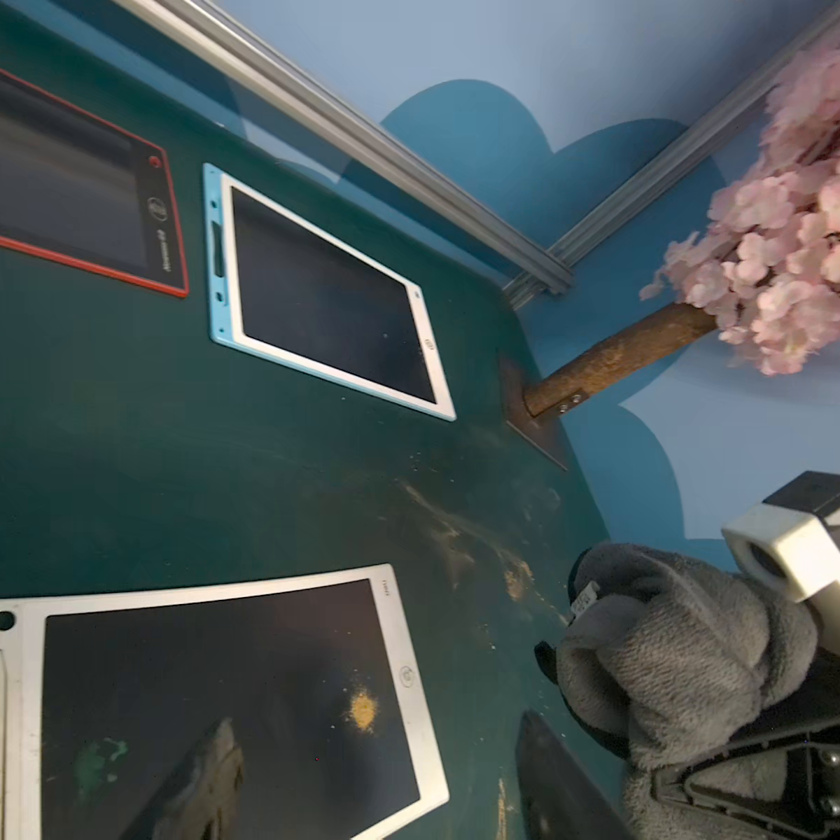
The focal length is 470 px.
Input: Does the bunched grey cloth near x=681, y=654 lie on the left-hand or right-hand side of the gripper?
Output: Right, no doubt.
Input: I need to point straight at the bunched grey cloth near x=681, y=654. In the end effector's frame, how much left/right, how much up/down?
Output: It's 12.0 cm right and 6.1 cm down in the gripper's frame.
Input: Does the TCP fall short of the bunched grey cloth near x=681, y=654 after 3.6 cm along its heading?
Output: yep
